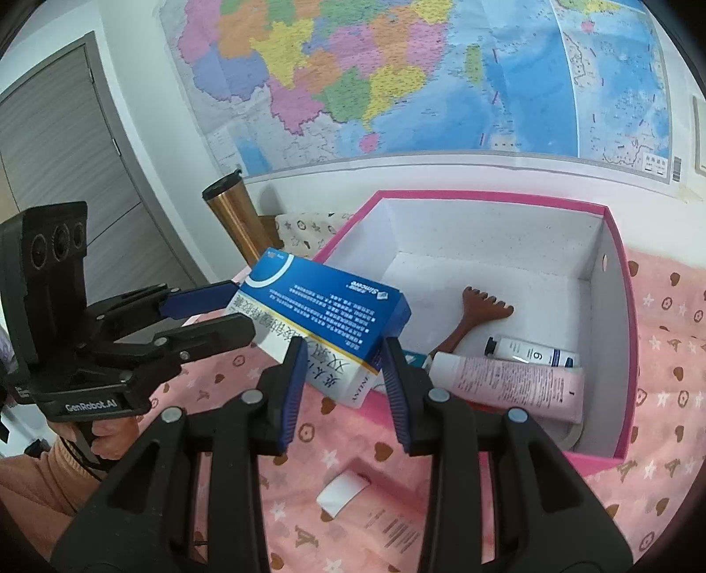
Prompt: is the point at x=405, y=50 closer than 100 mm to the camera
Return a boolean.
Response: False

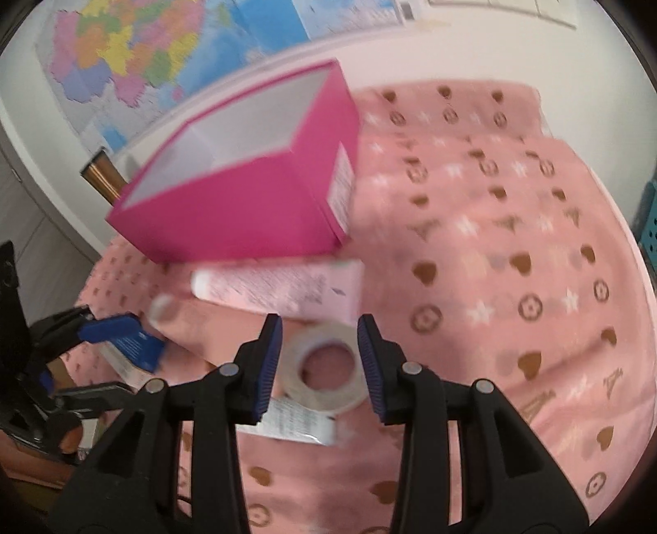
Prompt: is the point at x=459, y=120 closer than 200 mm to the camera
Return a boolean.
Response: False

